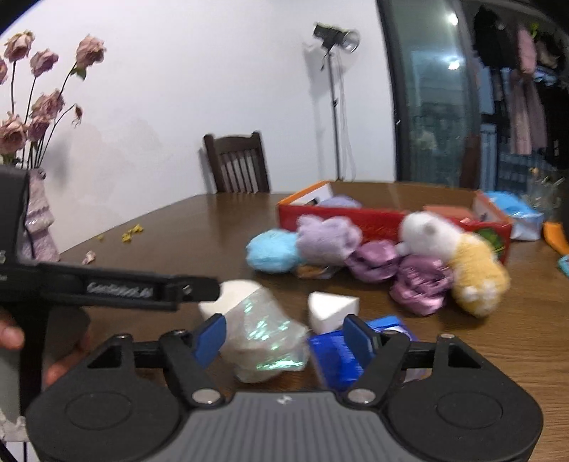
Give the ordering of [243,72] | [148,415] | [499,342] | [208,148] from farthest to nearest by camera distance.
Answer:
[243,72] > [208,148] > [499,342] > [148,415]

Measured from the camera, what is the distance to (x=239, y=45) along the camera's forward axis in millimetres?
979

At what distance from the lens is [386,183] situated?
48.4 cm

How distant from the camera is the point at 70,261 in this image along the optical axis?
1.522ft

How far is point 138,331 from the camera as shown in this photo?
23.8 cm

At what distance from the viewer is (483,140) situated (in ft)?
7.887

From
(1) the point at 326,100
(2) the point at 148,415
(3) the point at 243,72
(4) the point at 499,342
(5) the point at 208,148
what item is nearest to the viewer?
(2) the point at 148,415

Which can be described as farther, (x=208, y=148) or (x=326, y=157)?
(x=326, y=157)

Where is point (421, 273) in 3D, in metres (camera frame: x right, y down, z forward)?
(0.133, 0.016, 0.234)

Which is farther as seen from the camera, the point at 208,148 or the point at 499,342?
the point at 208,148

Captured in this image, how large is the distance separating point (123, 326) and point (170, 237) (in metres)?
0.302

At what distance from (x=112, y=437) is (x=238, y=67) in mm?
1383

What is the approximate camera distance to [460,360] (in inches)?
2.79

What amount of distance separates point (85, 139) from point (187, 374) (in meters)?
0.800

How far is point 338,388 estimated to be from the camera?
14.0 centimetres

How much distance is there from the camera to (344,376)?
0.480 feet

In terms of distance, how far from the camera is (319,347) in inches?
6.78

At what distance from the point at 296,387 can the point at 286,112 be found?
5.362ft

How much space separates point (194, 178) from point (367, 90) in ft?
4.557

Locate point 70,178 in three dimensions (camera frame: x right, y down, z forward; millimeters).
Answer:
(-590, -216, 520)

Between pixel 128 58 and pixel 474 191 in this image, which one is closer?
pixel 474 191

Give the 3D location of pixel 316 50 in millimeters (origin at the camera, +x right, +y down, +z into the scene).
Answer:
(229, -1540, 1522)

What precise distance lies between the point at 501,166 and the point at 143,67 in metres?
3.709
